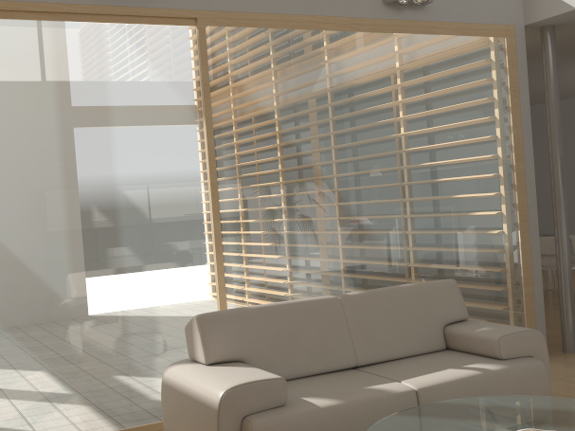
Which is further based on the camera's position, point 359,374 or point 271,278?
point 271,278

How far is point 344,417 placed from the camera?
410 cm

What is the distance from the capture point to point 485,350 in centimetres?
482

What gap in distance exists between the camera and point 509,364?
4.64 m

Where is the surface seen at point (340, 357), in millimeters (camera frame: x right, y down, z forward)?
(306, 816, 4820)

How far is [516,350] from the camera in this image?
4763 mm

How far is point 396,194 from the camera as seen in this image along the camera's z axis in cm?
611

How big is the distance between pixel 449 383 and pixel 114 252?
2.20 m

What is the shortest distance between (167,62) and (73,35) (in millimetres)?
589

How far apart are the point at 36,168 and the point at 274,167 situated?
1.52m

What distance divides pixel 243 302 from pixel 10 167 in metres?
1.67

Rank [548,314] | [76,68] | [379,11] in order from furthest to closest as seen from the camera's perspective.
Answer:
[548,314], [379,11], [76,68]

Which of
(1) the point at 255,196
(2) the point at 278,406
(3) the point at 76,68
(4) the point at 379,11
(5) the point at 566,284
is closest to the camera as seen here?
(2) the point at 278,406

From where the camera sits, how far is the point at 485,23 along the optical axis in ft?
21.3

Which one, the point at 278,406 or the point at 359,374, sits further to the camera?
the point at 359,374

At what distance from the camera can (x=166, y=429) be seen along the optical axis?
4.74 m

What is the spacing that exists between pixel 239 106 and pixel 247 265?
1055 millimetres

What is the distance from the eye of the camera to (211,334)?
459cm

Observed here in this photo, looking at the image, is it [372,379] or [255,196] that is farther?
[255,196]

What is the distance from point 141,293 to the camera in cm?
532

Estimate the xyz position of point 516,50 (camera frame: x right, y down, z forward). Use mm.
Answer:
(1841, -1325, 6631)

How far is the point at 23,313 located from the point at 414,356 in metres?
2.32

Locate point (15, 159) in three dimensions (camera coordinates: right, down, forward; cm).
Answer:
(-158, -33, 502)
